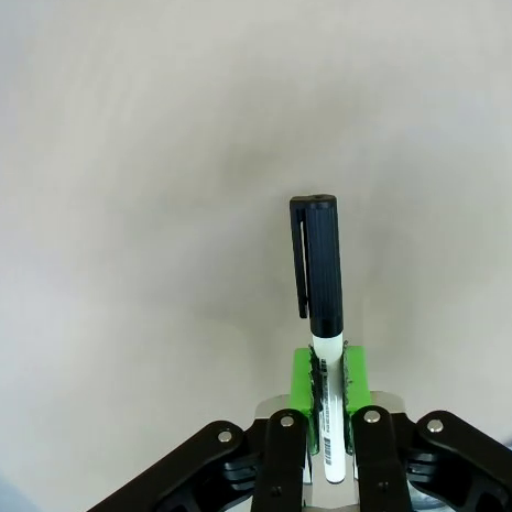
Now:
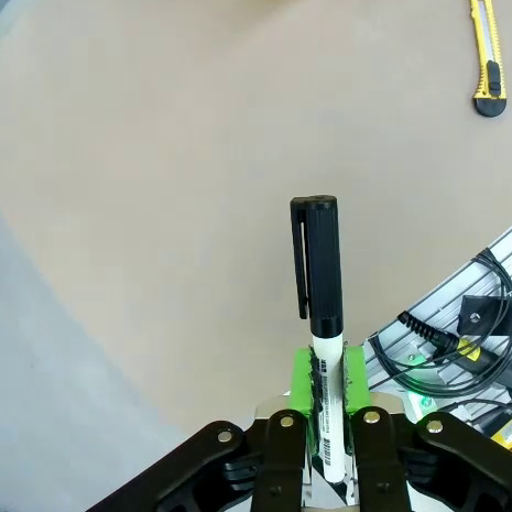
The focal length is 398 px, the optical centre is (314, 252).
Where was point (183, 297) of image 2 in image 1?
[56, 431]
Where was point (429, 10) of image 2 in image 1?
out of view
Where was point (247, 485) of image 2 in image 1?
on the gripper
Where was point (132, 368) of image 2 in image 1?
[8, 476]
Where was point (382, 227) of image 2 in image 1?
[405, 398]
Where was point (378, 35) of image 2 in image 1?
[493, 15]
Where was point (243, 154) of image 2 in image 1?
[146, 231]
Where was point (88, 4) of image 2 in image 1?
out of view
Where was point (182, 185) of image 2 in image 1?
[33, 267]
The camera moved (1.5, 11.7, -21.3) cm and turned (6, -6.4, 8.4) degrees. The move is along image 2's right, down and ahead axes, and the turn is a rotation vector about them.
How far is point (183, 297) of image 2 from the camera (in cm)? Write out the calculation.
Match in image 1: (56, 431)
Lens distortion: too large to triangulate
Estimated depth ~ 42.8 cm
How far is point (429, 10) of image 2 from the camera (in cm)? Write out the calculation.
Match in image 1: out of view, so can't triangulate
Estimated depth ~ 34.5 cm
